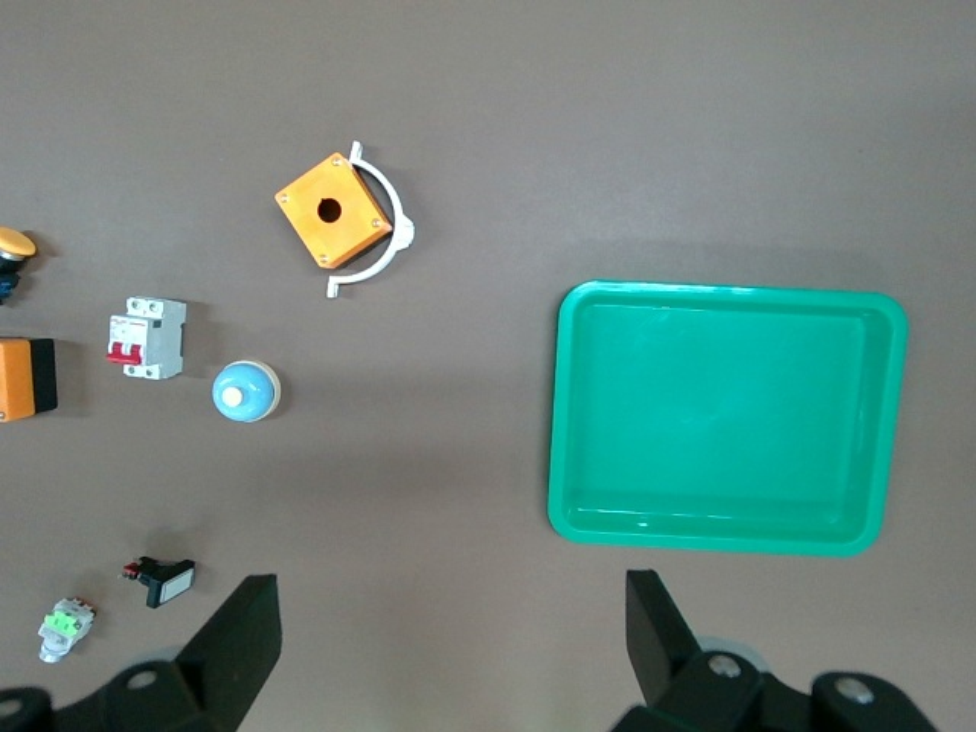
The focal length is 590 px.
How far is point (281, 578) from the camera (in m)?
0.641
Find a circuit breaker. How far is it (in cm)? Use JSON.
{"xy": [147, 334], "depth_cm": 55.0}
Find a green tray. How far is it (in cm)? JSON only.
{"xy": [723, 415], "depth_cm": 59.7}
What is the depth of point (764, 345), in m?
0.585
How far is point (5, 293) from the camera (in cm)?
59.4
